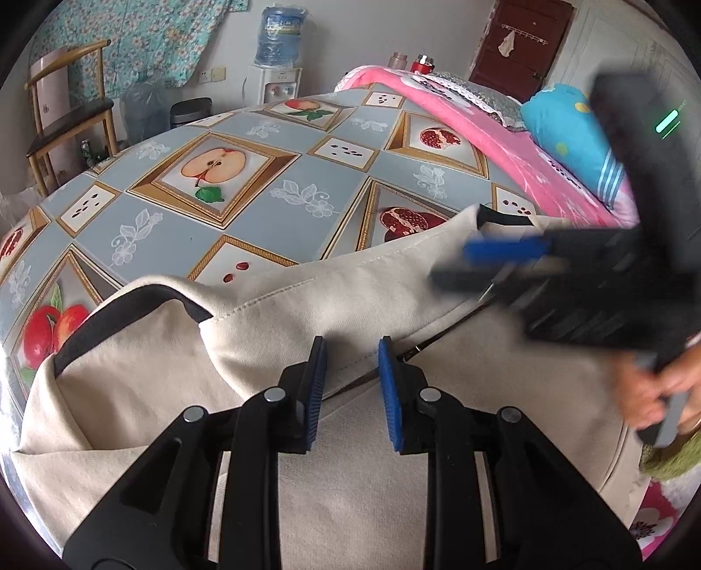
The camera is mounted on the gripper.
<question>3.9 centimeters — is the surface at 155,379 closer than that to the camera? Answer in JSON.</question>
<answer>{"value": false}</answer>
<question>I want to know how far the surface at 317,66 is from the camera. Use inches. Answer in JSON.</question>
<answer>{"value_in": 55.4}</answer>
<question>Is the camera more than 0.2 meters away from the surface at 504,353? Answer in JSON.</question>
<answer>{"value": false}</answer>
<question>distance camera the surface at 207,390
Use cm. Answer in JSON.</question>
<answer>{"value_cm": 10.3}</answer>
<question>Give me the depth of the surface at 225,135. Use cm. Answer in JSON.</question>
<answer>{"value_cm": 26.0}</answer>
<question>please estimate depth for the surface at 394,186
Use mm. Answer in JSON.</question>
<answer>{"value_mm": 255}</answer>
